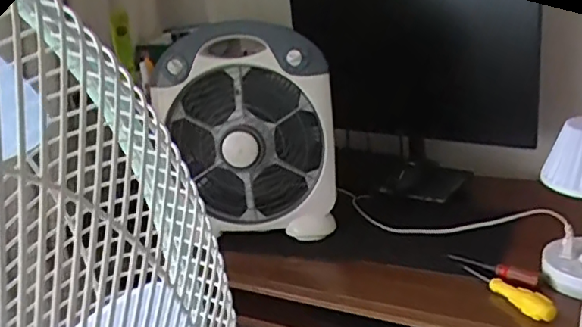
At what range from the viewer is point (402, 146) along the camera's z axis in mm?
1371

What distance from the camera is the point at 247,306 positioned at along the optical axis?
98.0 cm

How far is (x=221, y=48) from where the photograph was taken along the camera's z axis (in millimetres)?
1218

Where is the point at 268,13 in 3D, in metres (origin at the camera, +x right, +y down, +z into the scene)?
(-0.055, -0.372, 1.442)

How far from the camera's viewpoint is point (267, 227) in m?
1.06

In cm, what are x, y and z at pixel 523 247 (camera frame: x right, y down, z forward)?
(39.9, 14.4, 100.3)

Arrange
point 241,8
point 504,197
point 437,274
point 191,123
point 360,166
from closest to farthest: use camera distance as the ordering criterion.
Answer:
point 437,274 < point 191,123 < point 504,197 < point 360,166 < point 241,8

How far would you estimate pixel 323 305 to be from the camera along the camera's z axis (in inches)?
34.52

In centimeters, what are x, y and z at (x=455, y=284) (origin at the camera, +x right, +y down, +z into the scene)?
(24.5, 18.1, 86.7)

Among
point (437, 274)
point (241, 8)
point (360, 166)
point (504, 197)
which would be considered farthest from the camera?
point (241, 8)

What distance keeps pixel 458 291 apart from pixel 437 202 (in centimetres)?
33.0

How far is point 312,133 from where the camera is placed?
1.02 meters

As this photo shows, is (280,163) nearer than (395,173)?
Yes

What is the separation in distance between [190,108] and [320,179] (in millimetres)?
263

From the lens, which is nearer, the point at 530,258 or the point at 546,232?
the point at 546,232

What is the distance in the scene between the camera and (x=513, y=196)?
106.5cm

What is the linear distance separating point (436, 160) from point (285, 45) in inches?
24.30

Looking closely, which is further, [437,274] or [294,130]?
[294,130]

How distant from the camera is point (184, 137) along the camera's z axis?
1.00 m

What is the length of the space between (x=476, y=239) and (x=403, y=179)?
20.8 centimetres

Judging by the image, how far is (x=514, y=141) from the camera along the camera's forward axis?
118.4cm

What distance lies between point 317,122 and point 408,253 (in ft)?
0.98

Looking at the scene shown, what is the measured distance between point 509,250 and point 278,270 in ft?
1.33
